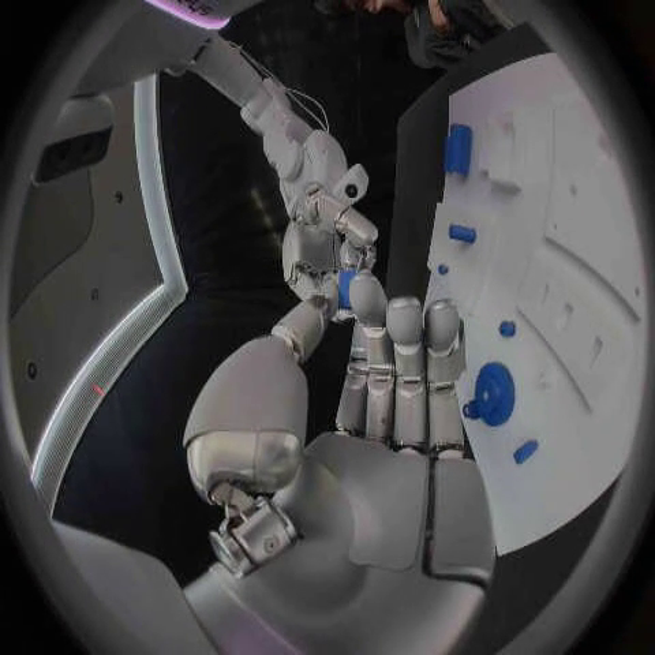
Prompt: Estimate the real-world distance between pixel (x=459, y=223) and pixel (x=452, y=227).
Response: 0.051 m

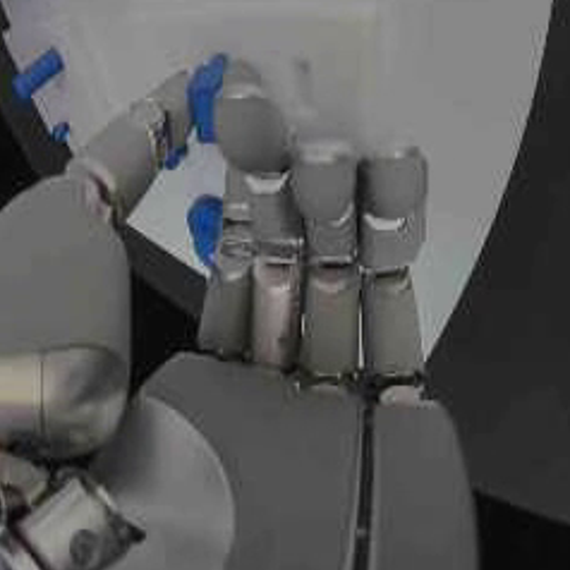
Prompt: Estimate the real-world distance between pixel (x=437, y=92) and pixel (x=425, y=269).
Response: 0.076 m

